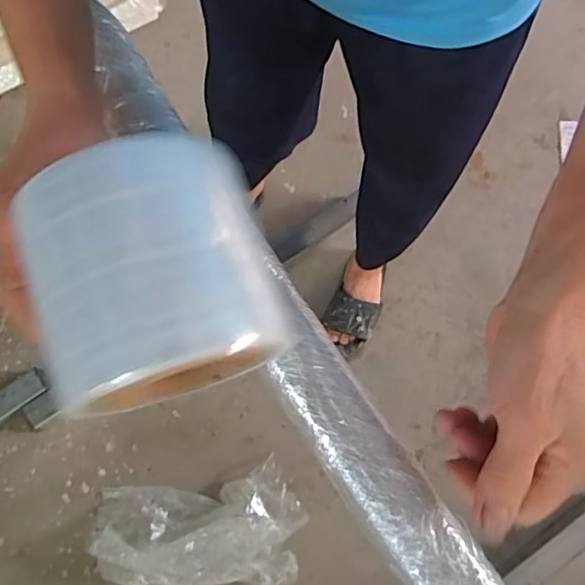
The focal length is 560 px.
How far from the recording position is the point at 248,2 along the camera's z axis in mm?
608

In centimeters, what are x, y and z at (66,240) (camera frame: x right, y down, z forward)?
(-9.9, -2.3, 24.4)

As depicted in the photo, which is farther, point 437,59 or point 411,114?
point 411,114

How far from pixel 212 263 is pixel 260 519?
0.837 m

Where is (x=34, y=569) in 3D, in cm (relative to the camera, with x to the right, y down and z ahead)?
(-46.2, 49.7, 98.2)

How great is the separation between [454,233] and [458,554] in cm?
98.0

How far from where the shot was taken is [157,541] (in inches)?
37.19

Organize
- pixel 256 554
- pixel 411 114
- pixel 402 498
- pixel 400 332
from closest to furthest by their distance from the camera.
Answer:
1. pixel 402 498
2. pixel 411 114
3. pixel 256 554
4. pixel 400 332

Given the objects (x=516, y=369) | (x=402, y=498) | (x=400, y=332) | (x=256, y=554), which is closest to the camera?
(x=516, y=369)

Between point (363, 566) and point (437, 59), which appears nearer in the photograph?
point (437, 59)

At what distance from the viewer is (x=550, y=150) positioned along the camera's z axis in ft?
4.047

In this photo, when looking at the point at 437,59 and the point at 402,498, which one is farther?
the point at 437,59

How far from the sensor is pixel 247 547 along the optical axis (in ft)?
3.186

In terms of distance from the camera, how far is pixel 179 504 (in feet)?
3.309

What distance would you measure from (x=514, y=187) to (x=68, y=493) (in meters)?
1.094

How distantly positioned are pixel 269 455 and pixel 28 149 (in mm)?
853

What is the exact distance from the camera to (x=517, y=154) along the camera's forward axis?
4.076 feet

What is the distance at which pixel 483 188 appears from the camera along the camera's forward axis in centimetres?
124.1

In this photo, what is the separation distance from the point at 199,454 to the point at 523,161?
915mm

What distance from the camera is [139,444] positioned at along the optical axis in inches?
41.58

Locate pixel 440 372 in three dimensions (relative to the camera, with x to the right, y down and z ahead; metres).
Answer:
(0.294, 0.159, 1.121)

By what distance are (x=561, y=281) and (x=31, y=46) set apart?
0.298 metres

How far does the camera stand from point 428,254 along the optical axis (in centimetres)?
119.0
